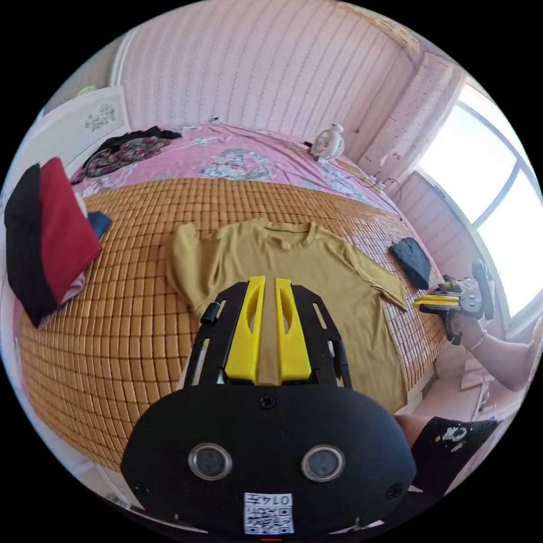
(1) Which is closer to the camera if you compare the point at (201, 280) and the point at (391, 192)?
Solution: The nearer one is the point at (201, 280).
(2) closer to camera: the point at (406, 222) or the point at (170, 376)?
Solution: the point at (170, 376)
(3) Camera distance of the point at (269, 321)? No need to be exact.
Solution: Roughly 29 cm from the viewpoint.
(4) Work out which of the point at (162, 293) and the point at (157, 345) is closer to the camera.
Solution: I'd say the point at (157, 345).
(5) distance the point at (201, 280) and the point at (406, 222)
No need to be exact.
Solution: Around 132 cm.
(6) How far apart are the point at (170, 376) and the point at (157, 345) in real space, point to point? No need to be exact.
Solution: Best guess: 6 cm.
(7) The point at (162, 293) is how far from the point at (391, 192)? No need to be exact.
Solution: 200 cm
